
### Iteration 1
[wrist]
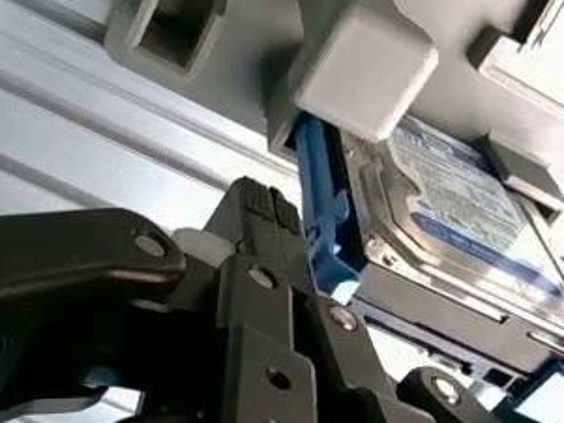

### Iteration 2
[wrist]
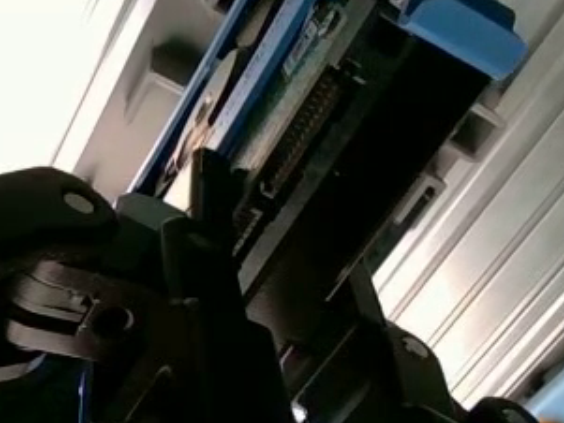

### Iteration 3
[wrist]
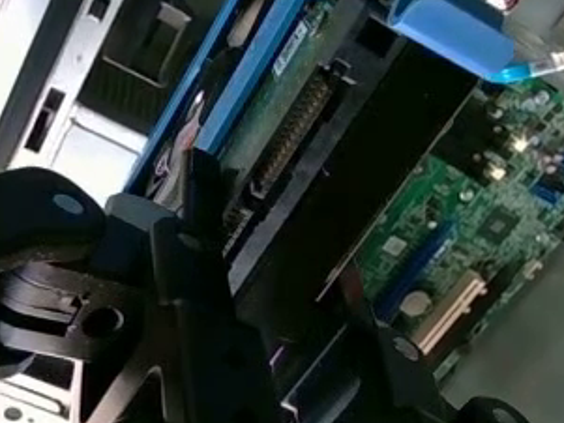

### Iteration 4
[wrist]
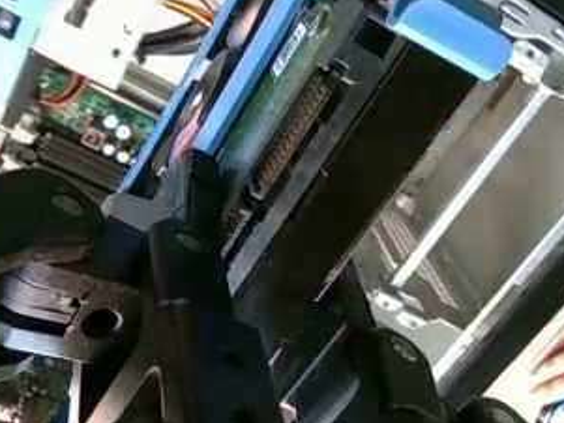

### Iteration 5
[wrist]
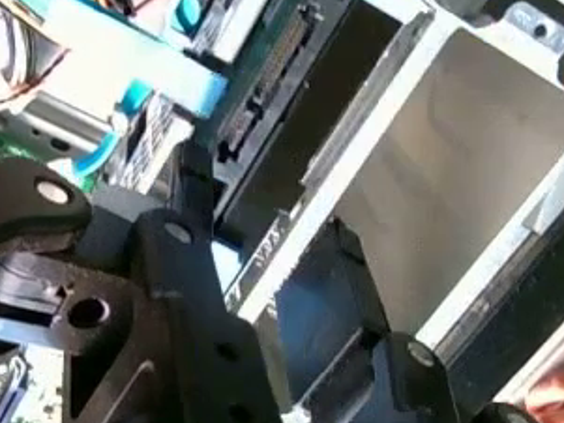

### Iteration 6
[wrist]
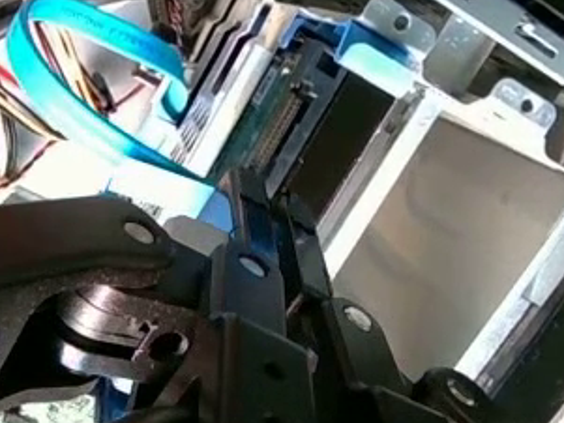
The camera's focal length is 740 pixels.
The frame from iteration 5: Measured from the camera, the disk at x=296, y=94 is 17.4 centimeters away.
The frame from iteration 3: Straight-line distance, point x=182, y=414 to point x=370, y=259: 42.2 centimeters.
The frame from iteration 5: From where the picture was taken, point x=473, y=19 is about 17.1 centimeters away.
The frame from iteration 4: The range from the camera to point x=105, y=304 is 11.4 centimeters.
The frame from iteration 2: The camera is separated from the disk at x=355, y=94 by 12.7 centimeters.
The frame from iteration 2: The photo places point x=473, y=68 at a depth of 12.2 centimeters.
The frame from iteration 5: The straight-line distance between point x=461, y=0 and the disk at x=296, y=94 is 4.0 centimeters.
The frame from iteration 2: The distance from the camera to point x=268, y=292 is 13.5 centimeters.
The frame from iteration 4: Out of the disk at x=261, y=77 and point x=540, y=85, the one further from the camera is point x=540, y=85.
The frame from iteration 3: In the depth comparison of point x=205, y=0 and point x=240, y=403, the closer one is point x=240, y=403.
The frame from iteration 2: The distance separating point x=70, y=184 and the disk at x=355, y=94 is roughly 4.9 centimeters.
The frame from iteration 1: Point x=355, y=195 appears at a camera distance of 23.1 centimeters.
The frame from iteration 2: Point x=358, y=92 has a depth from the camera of 12.7 centimeters.
